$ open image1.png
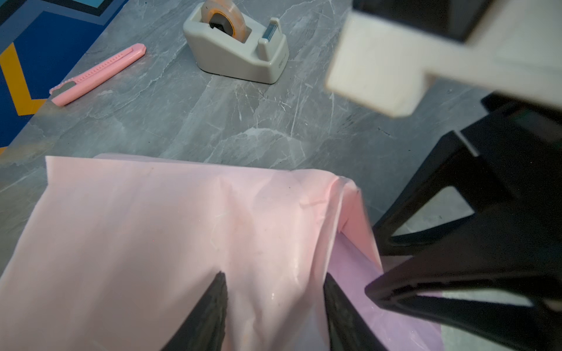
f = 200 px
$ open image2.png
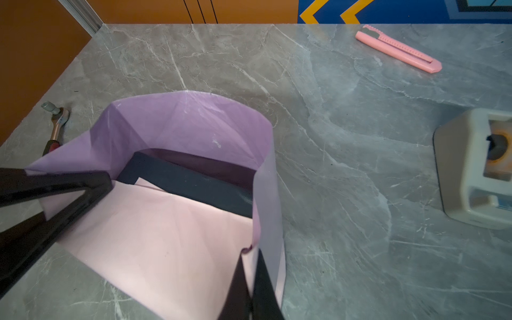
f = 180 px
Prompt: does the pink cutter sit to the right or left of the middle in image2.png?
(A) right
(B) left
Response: (A)

